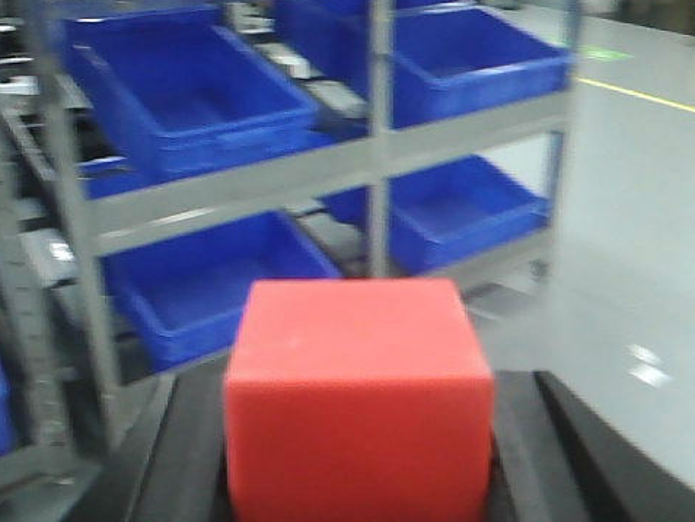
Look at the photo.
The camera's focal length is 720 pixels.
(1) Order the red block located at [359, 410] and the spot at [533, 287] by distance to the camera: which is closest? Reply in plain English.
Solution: Going with the red block located at [359, 410].
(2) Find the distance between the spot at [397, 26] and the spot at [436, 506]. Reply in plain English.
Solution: They're about 1.85 m apart.
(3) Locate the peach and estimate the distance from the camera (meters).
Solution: This photo doesn't show any peach.
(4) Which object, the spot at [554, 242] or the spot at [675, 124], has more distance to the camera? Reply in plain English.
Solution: My answer is the spot at [675, 124].
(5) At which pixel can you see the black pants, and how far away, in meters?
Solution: No black pants in view, so I can't say.
